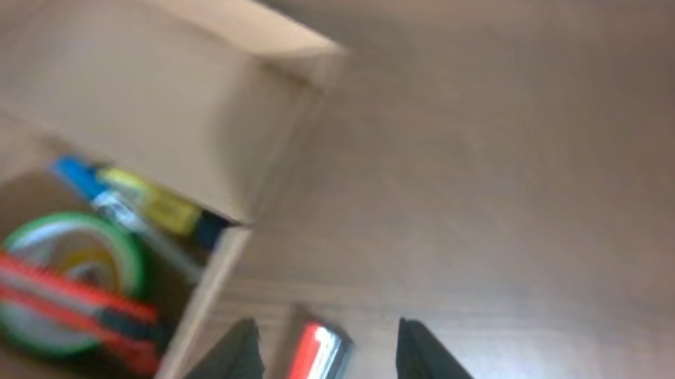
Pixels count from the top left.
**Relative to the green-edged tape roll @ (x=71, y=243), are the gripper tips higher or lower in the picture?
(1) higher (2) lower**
2

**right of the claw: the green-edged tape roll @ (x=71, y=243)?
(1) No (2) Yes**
1

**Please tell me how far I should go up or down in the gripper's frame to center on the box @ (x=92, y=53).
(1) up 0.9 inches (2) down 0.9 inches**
1

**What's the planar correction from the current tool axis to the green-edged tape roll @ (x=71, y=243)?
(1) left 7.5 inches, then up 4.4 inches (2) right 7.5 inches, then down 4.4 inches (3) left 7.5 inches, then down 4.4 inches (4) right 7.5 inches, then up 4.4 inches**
3

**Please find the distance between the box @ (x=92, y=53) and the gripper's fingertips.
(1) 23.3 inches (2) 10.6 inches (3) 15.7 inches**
2

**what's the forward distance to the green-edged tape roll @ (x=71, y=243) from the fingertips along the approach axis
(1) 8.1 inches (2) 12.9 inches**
1

